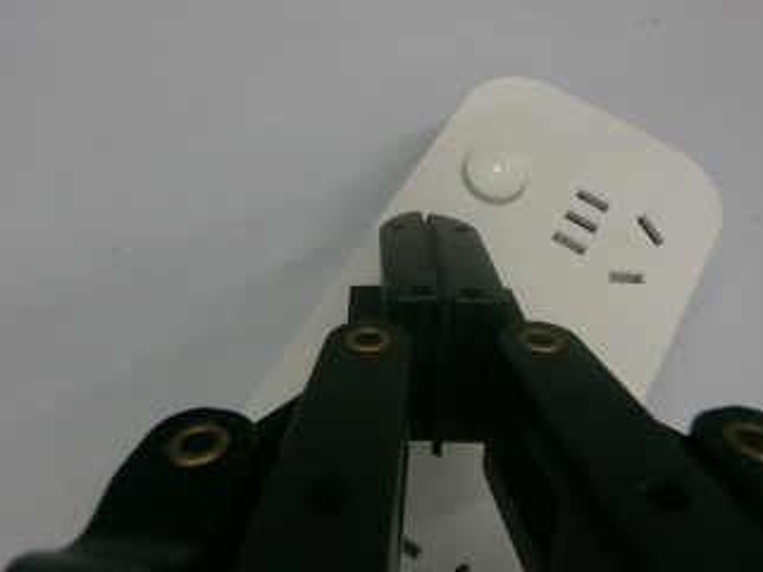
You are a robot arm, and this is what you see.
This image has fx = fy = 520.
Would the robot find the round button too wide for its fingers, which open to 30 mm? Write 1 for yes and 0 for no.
0
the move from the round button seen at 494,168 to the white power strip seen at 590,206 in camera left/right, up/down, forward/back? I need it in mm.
22 right; 9 down; 1 back
